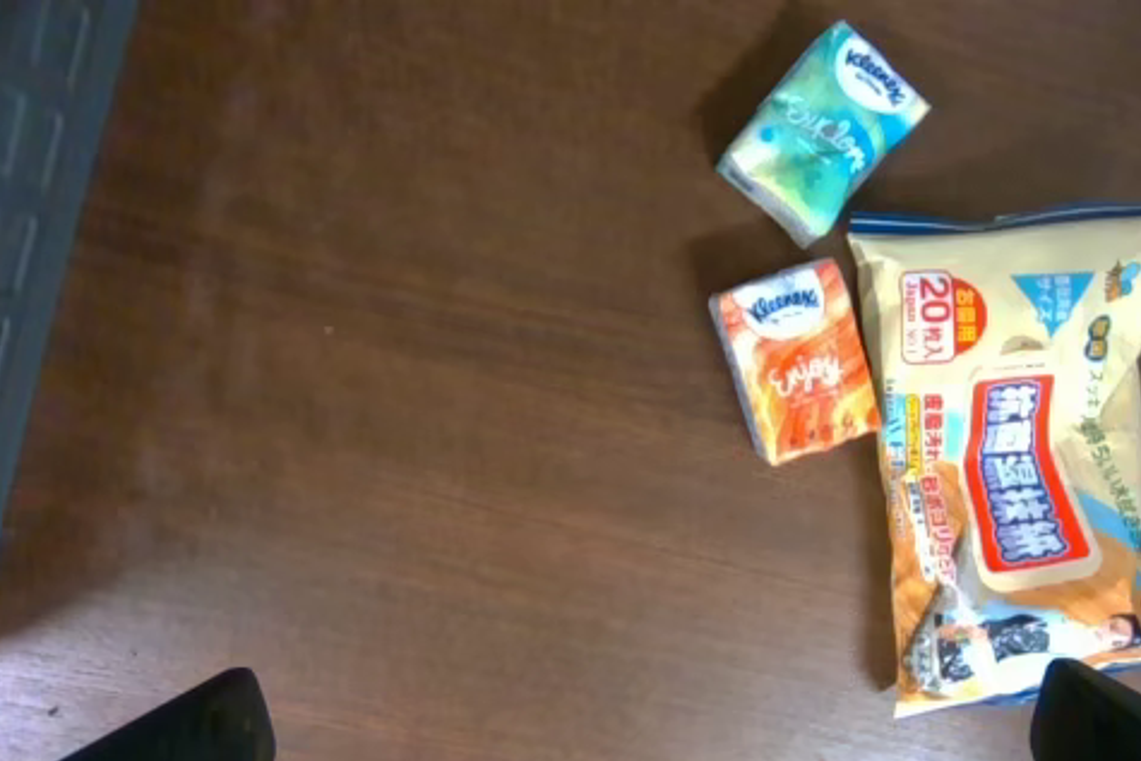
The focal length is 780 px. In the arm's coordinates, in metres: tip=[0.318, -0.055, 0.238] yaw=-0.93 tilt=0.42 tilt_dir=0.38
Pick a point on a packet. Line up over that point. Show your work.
Packet: at (1010, 301)
Going straight down, the gripper lands at: (593, 478)
Gap right in the image ≈ 0.169 m
Gap up in the image ≈ 0.076 m
Image right, in the arm's axes = (cos(yaw), sin(yaw)) = (cos(-0.93), sin(-0.93)) = (0.598, -0.802)
Image up, in the arm's axes = (-sin(yaw), cos(yaw)) = (0.802, 0.598)
Move = gap right · image right + gap up · image up = 0.169 · (0.598, -0.802) + 0.076 · (0.802, 0.598) = (0.162, -0.090) m
Goal = tip + move = (0.318, -0.055) + (0.162, -0.090) = (0.480, -0.145) m
Length of the move = √(0.162² + (-0.090)²) = 0.185 m
Lined up before moving (within 0.02 m)? 0.185 ≥ 0.02, so no
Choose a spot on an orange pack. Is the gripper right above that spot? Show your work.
Orange pack: at (786, 325)
Going straight down, the gripper lands at: (593, 478)
Gap right in the image ≈ 0.075 m
Gap up in the image ≈ 0.065 m
Image right, in the arm's axes = (cos(yaw), sin(yaw)) = (cos(-0.93), sin(-0.93)) = (0.598, -0.802)
Image up, in the arm's axes = (-sin(yaw), cos(yaw)) = (0.802, 0.598)
Move = gap right · image right + gap up · image up = 0.075 · (0.598, -0.802) + 0.065 · (0.802, 0.598) = (0.097, -0.021) m
Goal = tip + move = (0.318, -0.055) + (0.097, -0.021) = (0.415, -0.076) m
Length of the move = √(0.097² + (-0.021)²) = 0.099 m
Lined up (within 0.02 m)? 0.099 ≥ 0.02, so no
